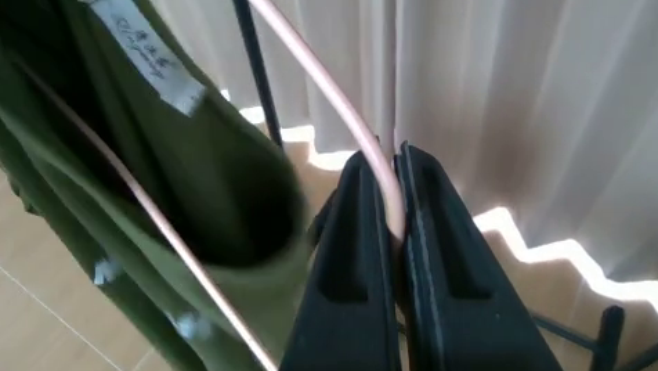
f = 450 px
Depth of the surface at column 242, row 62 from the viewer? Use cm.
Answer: Estimated at 121.6cm.
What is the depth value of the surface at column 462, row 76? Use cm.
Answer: Its depth is about 86.9cm.
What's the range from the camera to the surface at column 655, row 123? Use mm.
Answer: It's about 737mm away.
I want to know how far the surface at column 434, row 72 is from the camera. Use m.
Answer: It's roughly 0.888m from the lens.
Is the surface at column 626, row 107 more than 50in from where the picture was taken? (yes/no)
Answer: No
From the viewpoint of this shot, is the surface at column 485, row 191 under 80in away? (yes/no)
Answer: Yes
